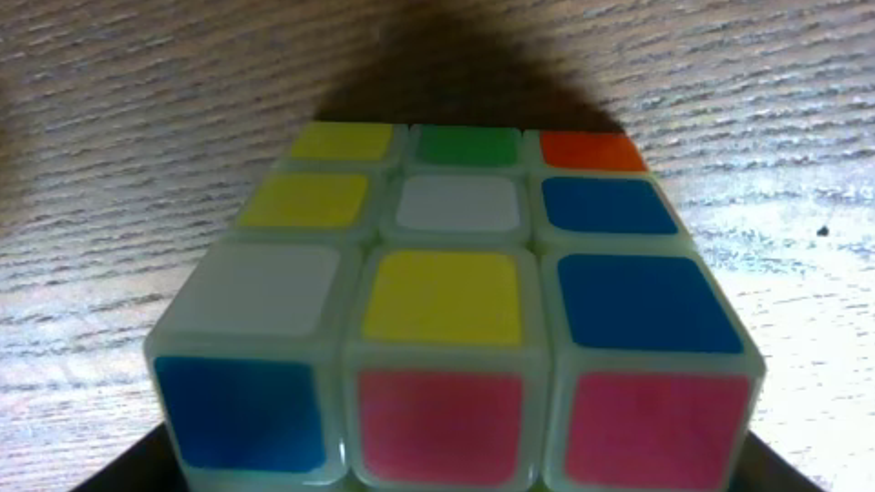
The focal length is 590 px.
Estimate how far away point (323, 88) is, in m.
0.10
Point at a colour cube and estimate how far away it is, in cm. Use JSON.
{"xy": [451, 328], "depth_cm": 5.8}
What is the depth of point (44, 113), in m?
0.11
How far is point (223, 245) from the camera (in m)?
0.07
